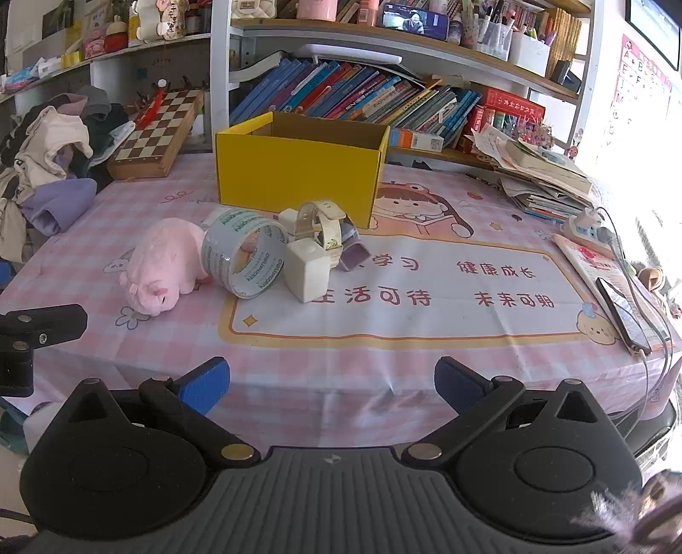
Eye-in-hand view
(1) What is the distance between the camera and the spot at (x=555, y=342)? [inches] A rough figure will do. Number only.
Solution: 13
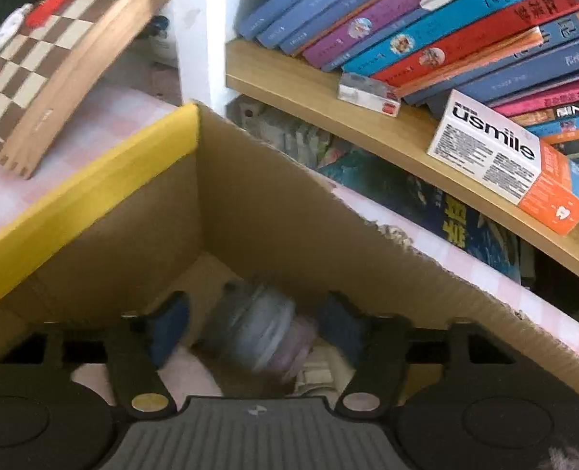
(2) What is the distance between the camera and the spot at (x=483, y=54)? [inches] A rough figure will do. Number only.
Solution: 8
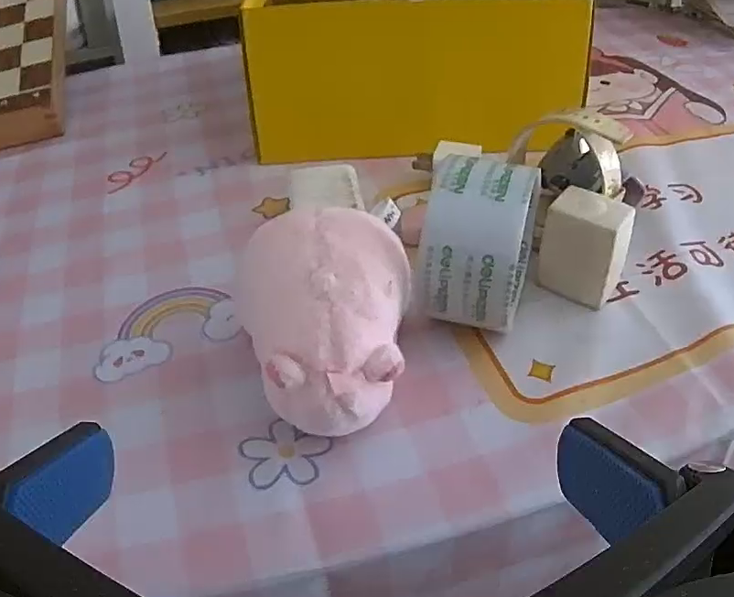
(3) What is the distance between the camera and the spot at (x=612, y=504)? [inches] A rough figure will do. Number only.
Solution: 4
